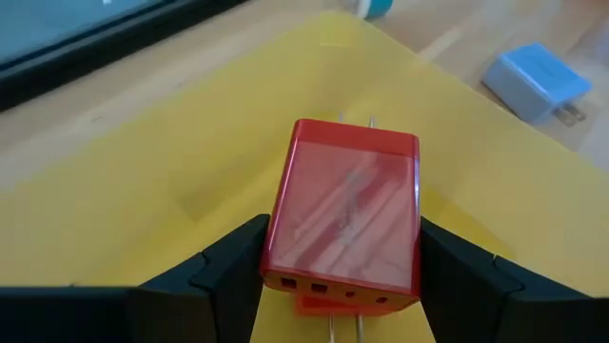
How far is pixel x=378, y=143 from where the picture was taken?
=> 0.10 meters
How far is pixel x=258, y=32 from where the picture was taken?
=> 0.26 meters
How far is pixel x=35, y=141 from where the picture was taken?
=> 0.19 meters
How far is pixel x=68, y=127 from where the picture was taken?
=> 0.20 meters
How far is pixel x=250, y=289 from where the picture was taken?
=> 0.08 meters
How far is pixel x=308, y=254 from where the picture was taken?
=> 0.08 meters
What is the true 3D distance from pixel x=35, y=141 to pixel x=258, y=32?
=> 0.18 meters
